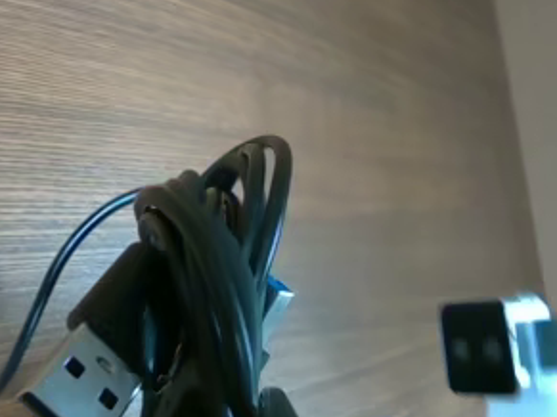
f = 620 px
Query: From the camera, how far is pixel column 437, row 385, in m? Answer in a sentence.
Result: The camera sees pixel column 437, row 385 at a depth of 0.58 metres.
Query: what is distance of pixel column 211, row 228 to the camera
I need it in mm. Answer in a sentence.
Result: The z-distance from the camera to pixel column 211, row 228 is 98 millimetres.
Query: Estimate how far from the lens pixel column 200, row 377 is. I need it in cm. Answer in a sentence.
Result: The depth of pixel column 200, row 377 is 9 centimetres.
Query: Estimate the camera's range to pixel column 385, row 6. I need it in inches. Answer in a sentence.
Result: Pixel column 385, row 6 lies at roughly 25 inches from the camera.
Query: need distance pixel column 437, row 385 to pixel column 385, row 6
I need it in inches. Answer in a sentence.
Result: Pixel column 437, row 385 and pixel column 385, row 6 are 15 inches apart.
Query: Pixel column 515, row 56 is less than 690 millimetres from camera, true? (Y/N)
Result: N.
